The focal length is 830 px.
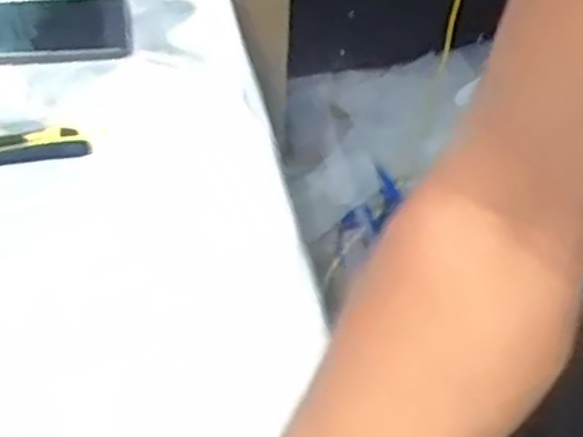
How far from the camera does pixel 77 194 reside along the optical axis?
0.67 meters

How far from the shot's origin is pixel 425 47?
1.87 m

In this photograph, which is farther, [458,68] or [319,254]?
[458,68]

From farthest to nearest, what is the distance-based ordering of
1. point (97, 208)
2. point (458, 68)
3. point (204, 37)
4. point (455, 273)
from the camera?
1. point (458, 68)
2. point (204, 37)
3. point (97, 208)
4. point (455, 273)

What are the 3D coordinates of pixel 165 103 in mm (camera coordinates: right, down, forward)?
(-106, -97, 692)

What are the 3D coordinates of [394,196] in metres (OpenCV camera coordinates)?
(0.201, -0.044, 1.632)

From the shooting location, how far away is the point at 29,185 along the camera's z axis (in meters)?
0.66

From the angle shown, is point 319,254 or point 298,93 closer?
point 319,254

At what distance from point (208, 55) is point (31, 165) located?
194 mm

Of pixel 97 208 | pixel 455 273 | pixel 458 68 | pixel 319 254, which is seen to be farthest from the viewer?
pixel 458 68

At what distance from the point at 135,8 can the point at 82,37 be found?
0.202 feet

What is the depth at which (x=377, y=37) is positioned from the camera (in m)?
1.77

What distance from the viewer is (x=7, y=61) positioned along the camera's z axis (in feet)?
2.32

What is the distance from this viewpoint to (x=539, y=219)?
308 mm

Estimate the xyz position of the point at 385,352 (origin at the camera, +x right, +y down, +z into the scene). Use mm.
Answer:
(36, 51, 321)

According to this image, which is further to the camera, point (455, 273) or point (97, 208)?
point (97, 208)

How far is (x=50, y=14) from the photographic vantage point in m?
0.74

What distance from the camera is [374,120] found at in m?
1.70

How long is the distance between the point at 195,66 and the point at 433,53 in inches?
48.70

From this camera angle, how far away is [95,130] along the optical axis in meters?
0.67

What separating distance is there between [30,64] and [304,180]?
95.6 cm

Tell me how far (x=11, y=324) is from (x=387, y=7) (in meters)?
1.25

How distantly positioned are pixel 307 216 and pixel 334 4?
421 mm
